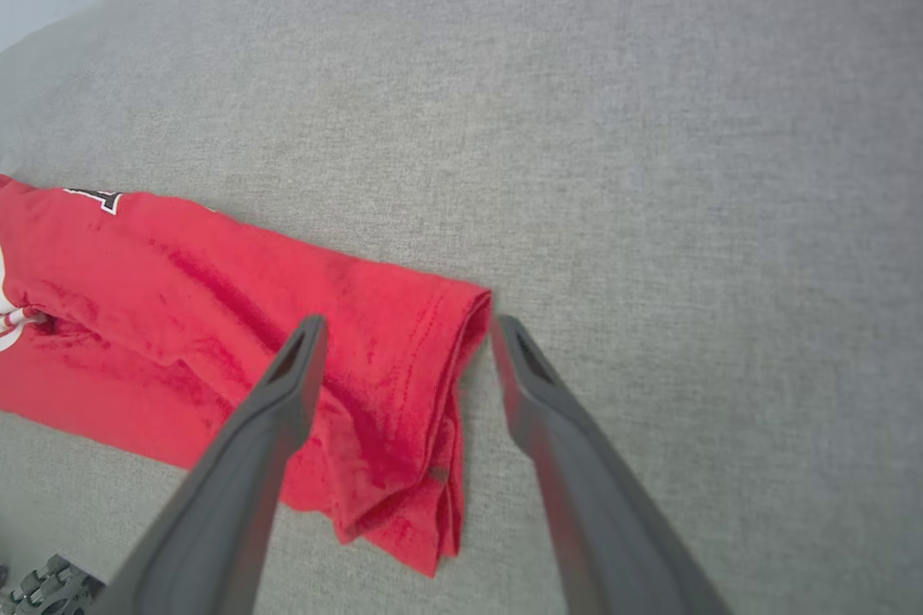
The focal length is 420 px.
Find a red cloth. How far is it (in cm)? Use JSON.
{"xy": [146, 297], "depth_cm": 22.1}
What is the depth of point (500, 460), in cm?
16.0
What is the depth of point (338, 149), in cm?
22.0
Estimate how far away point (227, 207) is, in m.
0.24
